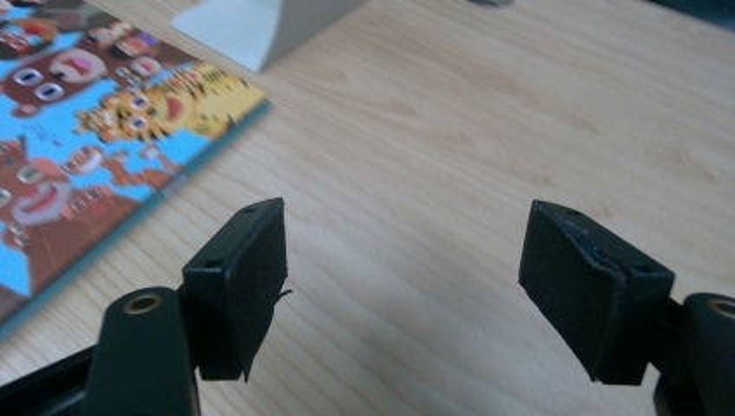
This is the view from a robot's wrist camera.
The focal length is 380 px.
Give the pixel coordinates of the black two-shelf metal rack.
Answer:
This image doesn't seem to have a black two-shelf metal rack in it.
From this vantage point, how far off is the book seen at (94, 130), in centimeters?
Answer:
I'd estimate 18.2 cm.
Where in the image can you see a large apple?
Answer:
I'd need a view that shows the large apple, and this one doesn't.
